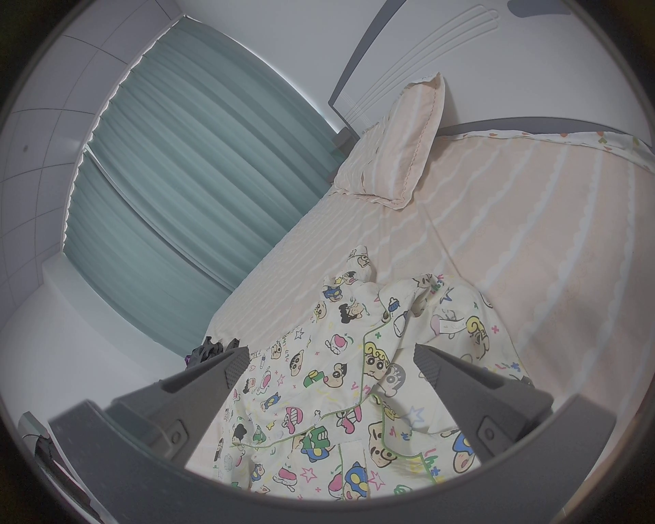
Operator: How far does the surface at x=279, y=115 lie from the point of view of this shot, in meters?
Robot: 1.159
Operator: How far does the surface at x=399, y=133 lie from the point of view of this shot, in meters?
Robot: 0.400
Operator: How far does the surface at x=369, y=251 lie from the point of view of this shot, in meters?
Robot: 0.376
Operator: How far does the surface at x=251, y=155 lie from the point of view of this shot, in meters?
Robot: 1.232
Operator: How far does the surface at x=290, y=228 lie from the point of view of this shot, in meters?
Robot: 1.552
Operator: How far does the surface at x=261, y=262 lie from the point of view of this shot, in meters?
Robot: 1.268
